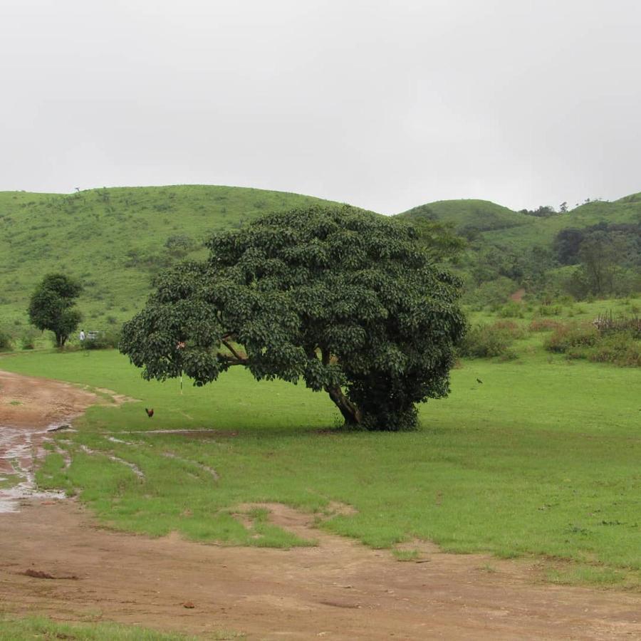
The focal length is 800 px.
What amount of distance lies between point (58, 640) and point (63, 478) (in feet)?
39.5

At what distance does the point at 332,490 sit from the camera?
17141 mm

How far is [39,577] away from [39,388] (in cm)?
3071

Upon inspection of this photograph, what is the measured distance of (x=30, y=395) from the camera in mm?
36500

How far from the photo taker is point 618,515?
13.9m

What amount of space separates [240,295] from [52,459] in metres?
6.98

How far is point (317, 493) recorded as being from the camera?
16875mm

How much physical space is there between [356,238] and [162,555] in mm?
15334

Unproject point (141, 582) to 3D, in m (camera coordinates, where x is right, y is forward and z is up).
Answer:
(-2.35, 10.41, -3.43)

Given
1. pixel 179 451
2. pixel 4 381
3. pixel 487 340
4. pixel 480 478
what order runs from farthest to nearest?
1. pixel 487 340
2. pixel 4 381
3. pixel 179 451
4. pixel 480 478

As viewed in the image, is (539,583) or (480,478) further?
(480,478)

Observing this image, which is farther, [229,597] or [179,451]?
[179,451]

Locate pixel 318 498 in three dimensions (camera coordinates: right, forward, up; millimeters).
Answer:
(-37, 16375, -3675)

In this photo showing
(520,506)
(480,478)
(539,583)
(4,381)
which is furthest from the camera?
(4,381)

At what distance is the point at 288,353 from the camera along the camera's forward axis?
22969 millimetres

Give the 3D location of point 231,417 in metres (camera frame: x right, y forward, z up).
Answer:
(-3.57, 31.73, -3.85)

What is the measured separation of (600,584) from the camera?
399 inches

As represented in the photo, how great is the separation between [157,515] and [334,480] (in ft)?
15.1

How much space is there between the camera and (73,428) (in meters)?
28.3

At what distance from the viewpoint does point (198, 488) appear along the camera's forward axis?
57.4ft

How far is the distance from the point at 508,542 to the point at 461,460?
324 inches

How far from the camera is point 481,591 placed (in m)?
10.0

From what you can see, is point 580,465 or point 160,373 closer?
point 580,465
